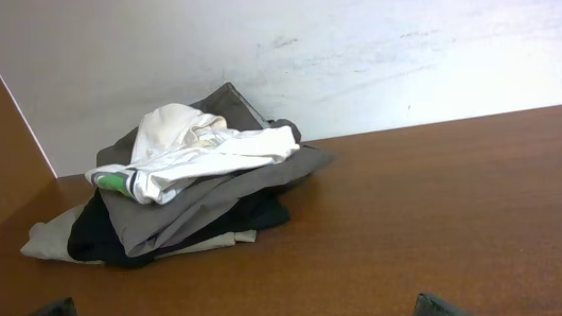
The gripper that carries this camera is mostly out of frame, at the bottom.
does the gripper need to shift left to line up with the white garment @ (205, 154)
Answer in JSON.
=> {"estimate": true}
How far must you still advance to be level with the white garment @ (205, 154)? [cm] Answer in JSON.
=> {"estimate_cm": 27.5}
